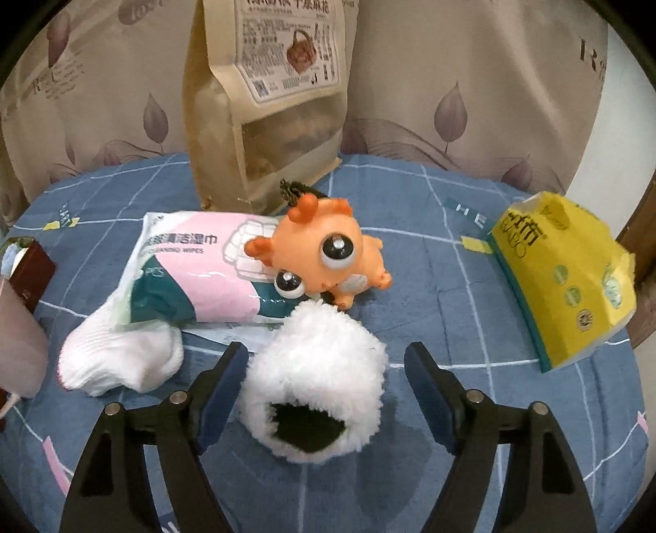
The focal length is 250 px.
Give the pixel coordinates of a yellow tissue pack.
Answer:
[562, 279]

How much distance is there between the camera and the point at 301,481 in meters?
0.10

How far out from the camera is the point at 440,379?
0.08 m

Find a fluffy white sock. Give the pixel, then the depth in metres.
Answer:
[316,386], 0.090 metres

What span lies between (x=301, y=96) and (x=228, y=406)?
0.754 ft

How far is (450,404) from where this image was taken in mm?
66

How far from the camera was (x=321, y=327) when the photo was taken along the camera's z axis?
10.8 cm

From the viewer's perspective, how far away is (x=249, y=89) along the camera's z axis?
130mm

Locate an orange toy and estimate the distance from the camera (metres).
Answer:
[324, 254], 0.111 metres

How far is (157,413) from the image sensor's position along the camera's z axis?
6.0cm

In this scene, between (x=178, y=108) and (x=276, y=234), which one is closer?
(x=276, y=234)

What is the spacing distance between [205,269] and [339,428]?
10.3 cm

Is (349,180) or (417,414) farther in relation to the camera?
(349,180)

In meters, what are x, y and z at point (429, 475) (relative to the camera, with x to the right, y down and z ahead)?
(0.057, 0.109, 0.099)

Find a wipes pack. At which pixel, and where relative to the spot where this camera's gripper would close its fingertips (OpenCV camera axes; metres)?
[193, 275], offset (-0.073, -0.038, -0.007)

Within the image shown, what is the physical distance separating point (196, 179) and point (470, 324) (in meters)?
0.26

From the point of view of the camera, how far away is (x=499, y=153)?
0.929ft

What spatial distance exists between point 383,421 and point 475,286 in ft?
0.45

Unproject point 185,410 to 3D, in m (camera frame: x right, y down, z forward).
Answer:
(-0.045, 0.042, 0.063)

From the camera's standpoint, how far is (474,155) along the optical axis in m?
0.30

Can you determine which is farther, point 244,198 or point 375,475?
point 244,198
